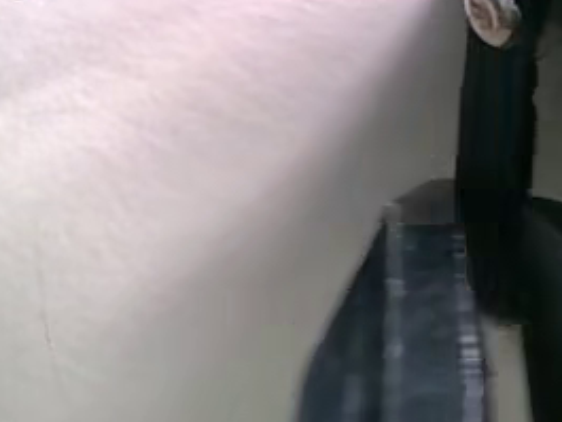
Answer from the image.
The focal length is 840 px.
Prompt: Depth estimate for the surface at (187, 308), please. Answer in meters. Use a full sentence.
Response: Along the camera's viewing axis, the surface at (187, 308) is 0.150 m out.

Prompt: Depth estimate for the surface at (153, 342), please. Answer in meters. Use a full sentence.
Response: Along the camera's viewing axis, the surface at (153, 342) is 0.148 m out.

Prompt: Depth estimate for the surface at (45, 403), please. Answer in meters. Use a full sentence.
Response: Along the camera's viewing axis, the surface at (45, 403) is 0.149 m out.

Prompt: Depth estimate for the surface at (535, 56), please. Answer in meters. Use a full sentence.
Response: Along the camera's viewing axis, the surface at (535, 56) is 0.079 m out.

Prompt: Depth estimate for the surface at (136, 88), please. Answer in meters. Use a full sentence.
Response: Along the camera's viewing axis, the surface at (136, 88) is 0.184 m out.

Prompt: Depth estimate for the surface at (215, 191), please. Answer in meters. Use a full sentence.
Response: Along the camera's viewing axis, the surface at (215, 191) is 0.161 m out.

